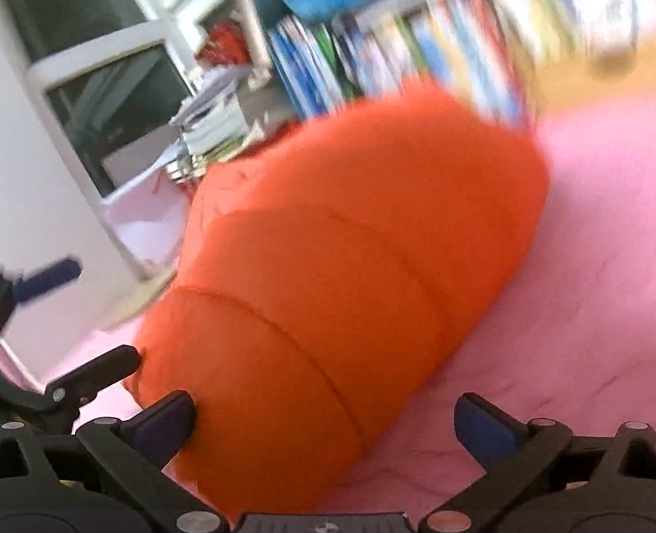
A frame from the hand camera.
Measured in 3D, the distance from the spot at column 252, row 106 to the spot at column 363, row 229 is 21.5 inches.
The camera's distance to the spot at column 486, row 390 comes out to 7.9 inches.
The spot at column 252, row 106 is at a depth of 26.0 inches.
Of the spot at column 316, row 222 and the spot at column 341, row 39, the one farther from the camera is the spot at column 341, row 39.
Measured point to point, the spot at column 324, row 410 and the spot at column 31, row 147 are 32.1 inches apart.
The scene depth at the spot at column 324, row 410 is 6.5 inches.
